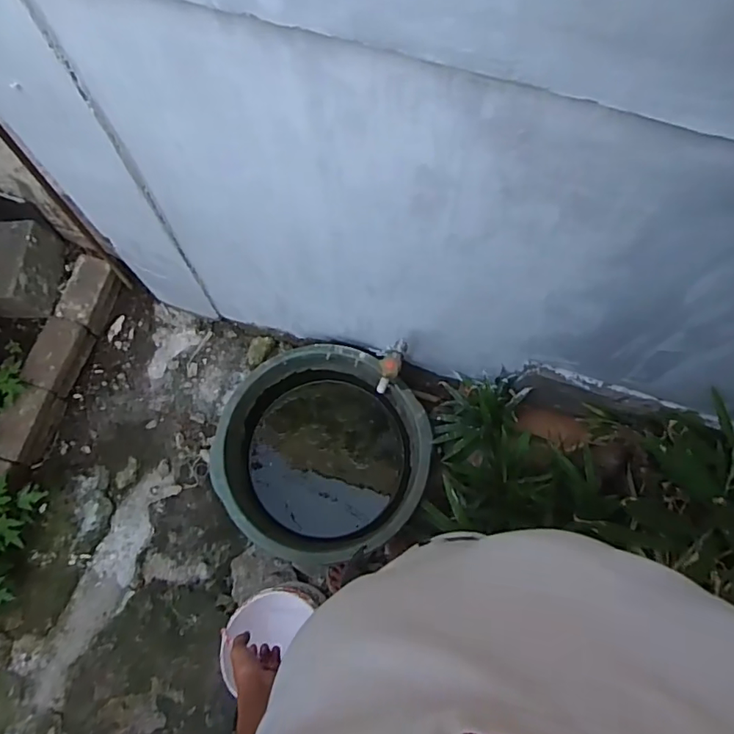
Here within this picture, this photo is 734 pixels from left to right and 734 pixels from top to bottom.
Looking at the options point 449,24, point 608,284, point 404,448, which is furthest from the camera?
point 404,448

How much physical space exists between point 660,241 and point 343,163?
477mm

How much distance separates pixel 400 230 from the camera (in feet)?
3.020

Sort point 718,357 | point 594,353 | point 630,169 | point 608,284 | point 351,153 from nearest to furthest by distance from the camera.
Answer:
1. point 630,169
2. point 351,153
3. point 608,284
4. point 718,357
5. point 594,353

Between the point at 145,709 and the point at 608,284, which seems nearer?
the point at 608,284

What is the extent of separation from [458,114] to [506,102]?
2.61 inches

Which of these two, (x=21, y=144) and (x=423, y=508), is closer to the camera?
(x=21, y=144)

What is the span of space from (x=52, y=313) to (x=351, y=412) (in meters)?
0.978

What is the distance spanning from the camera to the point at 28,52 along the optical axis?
769 millimetres

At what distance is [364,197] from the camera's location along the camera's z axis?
868mm

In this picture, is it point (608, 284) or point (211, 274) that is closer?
point (608, 284)

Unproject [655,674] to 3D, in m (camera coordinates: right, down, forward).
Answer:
(0.118, 0.126, 0.216)

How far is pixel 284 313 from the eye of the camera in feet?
4.920

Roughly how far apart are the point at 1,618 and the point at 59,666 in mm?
207

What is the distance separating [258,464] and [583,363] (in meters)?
0.922

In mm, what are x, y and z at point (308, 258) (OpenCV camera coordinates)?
(-128, -238, 1150)

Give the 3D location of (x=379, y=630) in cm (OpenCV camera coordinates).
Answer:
(0.7, 14.9, 29.9)

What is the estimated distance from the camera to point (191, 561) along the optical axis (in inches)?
59.94

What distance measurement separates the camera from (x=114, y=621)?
1475 mm

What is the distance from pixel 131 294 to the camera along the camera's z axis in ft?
5.676

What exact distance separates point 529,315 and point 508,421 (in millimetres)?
400

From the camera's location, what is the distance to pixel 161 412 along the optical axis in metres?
1.677

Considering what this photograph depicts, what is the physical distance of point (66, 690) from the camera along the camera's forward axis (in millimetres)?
1412
